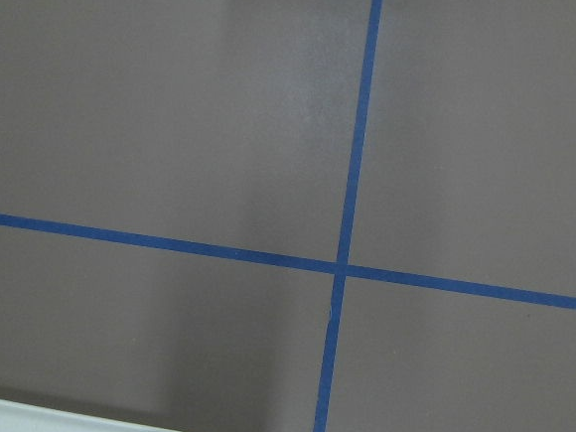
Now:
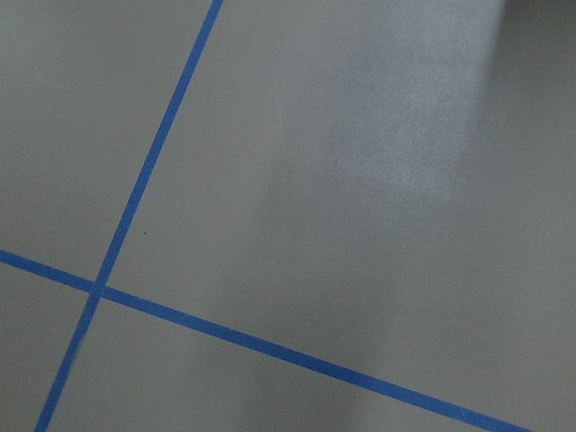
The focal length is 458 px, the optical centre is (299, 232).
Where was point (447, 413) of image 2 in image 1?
[223, 255]
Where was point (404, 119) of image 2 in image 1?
[168, 18]
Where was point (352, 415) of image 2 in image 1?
[142, 271]
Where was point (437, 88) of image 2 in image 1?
out of view
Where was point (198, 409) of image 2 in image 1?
[6, 291]
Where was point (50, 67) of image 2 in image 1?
out of view
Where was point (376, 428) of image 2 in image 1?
[165, 278]
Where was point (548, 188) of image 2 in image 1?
[294, 59]
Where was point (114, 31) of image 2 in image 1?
out of view
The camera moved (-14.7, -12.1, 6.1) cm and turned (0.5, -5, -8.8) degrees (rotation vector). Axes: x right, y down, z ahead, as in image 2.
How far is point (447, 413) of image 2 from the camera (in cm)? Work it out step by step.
Same point in image 1: (223, 255)
Lens distortion: small
With the camera's turn undone = (223, 255) rotated by (-0.5, 5, 8.8) degrees = (261, 250)
Shift in x = 261 − 447 = -186 px
Pixels from centre = 261 − 299 = -38 px
Depth = (focal length × move right − pixels from centre × move ahead) ÷ shift = (458 × (-14.7) − (-38) × 6.1) ÷ (-186) = (-6732.6 − (-231.8)) ÷ (-186) = -6500.8 ÷ (-186) = 35.0 cm
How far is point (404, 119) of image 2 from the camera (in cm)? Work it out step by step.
Same point in image 1: (168, 18)
Lens distortion: small
With the camera's turn undone = (168, 18) rotated by (-0.5, 5, 8.8) degrees = (243, 12)
Shift in x = 243 − 404 = -161 px
Pixels from centre = 243 − 299 = -56 px
Depth = (focal length × move right − pixels from centre × move ahead) ÷ shift = (458 × (-14.7) − (-56) × 6.1) ÷ (-161) = (-6732.6 − (-341.6)) ÷ (-161) = -6391 ÷ (-161) = 39.7 cm
